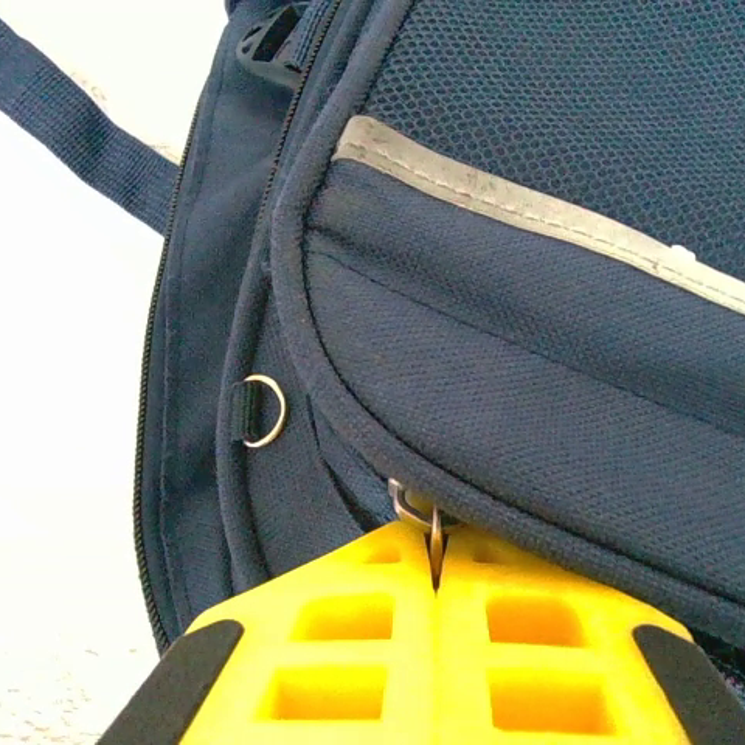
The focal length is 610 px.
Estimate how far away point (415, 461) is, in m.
0.081
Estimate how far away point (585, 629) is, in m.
0.066
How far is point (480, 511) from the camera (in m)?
0.079
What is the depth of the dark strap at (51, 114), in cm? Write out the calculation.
Physical span ≈ 2.4 cm
Edges: (34, 136), (77, 85)
Span in the image = sqrt((77 - 34)^2 + (136 - 85)^2) = 67 px
Depth = focal length * physical span / span in the image = 610 * 2.4 / 67 = 21.9 cm
